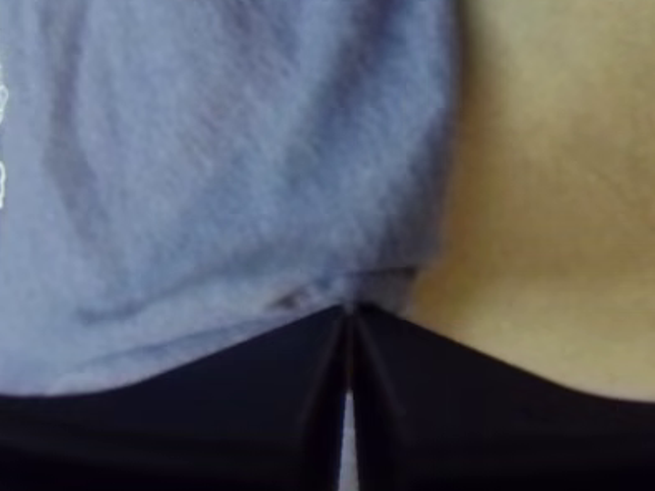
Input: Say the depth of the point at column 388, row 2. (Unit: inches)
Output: about 3.9 inches
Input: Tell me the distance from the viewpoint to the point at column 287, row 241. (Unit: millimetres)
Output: about 121 millimetres
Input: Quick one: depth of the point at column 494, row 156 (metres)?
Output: about 0.107 metres
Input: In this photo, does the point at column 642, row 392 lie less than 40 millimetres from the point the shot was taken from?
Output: no
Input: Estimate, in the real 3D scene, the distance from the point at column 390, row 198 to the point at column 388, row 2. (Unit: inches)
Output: about 1.5 inches
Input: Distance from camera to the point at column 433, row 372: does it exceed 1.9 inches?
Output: yes
